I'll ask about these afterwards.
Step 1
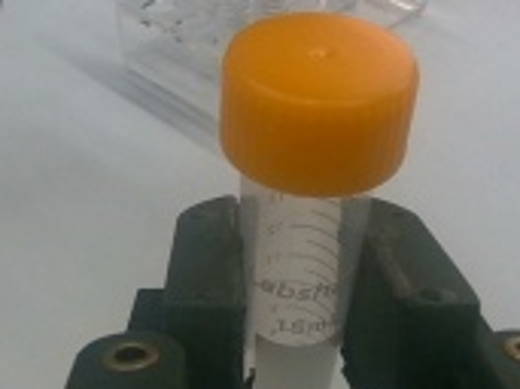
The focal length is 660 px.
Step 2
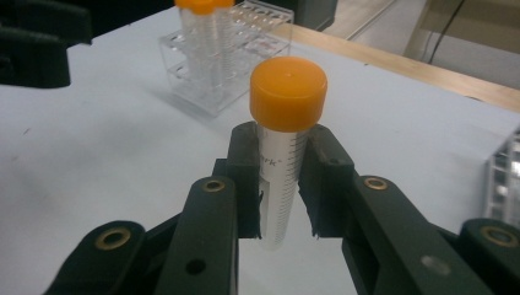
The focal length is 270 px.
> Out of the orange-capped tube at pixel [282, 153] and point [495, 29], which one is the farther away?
point [495, 29]
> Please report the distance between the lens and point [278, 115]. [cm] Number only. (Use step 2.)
6.0
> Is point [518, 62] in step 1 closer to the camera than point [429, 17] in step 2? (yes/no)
Yes
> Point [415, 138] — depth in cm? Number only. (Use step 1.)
30.1
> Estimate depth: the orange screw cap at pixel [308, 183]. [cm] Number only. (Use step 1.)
6.4
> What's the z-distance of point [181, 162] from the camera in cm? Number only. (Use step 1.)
28.5
